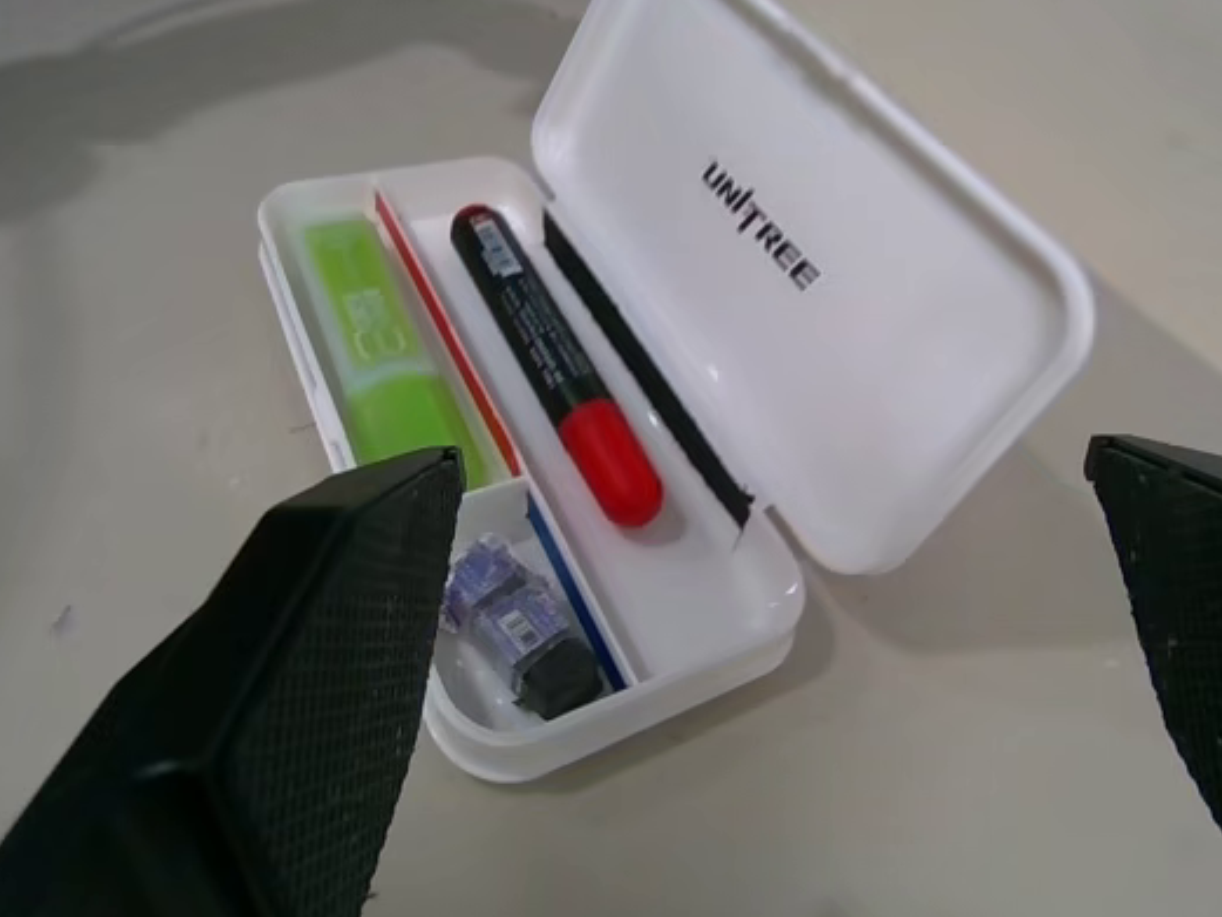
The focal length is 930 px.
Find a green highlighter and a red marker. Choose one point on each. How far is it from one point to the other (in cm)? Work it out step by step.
Green highlighter: pixel (402, 406), depth ≈ 23.4 cm
Red marker: pixel (594, 432), depth ≈ 23.3 cm
Gap in the image plane ≈ 4.9 cm
Depth gap = 23.4 − 23.3 = 0.1 cm
Distance = √(gap in the image plane² + depth gap²) = √(4.9² + 0.1²) = 4.9 cm
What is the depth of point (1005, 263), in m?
0.200
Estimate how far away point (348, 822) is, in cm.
7.0
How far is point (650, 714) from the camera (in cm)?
19.3
